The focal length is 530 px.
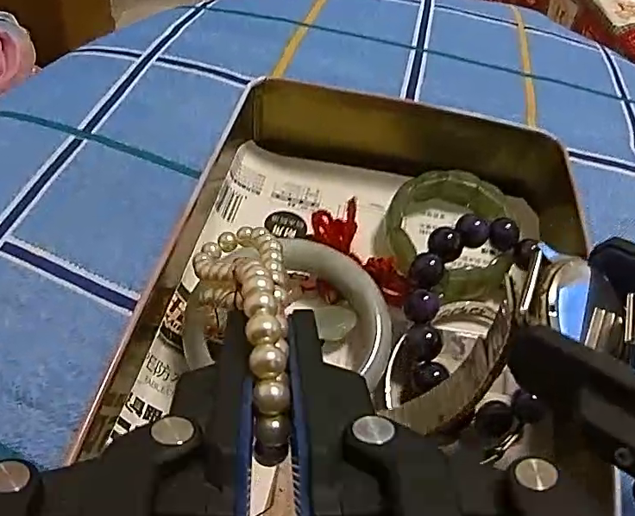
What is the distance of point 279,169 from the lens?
250mm

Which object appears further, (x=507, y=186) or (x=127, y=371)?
(x=507, y=186)

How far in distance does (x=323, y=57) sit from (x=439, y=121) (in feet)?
0.376

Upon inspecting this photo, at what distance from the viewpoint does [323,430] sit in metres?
0.085

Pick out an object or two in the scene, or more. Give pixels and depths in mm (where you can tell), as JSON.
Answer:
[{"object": "purple beads", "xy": [467, 234], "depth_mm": 206}, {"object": "white bangle", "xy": [329, 268]}, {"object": "tin", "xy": [398, 122], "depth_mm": 236}, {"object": "pearls", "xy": [260, 286], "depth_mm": 120}, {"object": "cloth", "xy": [53, 234], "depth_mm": 202}]

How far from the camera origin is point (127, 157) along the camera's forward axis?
0.238m

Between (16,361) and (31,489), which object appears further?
(16,361)

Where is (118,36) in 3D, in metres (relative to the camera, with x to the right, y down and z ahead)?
(-0.128, -0.142, 0.305)

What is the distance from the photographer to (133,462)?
0.072 meters

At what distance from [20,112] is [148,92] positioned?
2.89 inches

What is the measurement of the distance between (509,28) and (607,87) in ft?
0.300

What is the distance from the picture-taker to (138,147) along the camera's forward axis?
0.244 m

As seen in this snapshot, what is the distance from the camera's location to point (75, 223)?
208mm

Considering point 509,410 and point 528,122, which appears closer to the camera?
point 509,410

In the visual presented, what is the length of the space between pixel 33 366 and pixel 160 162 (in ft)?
0.377

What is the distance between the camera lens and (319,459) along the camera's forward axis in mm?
80

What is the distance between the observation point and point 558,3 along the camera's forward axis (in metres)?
0.620

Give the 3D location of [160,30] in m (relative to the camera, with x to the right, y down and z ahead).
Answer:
(-0.101, -0.147, 0.313)
